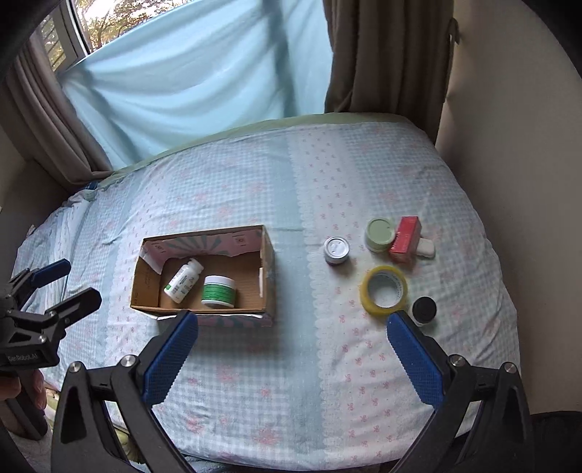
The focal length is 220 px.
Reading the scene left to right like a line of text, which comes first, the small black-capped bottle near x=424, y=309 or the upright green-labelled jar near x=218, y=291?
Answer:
the upright green-labelled jar
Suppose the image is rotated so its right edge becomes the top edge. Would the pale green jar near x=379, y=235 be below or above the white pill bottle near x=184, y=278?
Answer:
above
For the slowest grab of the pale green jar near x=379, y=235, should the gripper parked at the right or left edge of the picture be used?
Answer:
left
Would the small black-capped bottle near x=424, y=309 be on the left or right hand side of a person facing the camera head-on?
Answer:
left
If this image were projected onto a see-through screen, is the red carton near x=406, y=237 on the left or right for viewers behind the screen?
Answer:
left
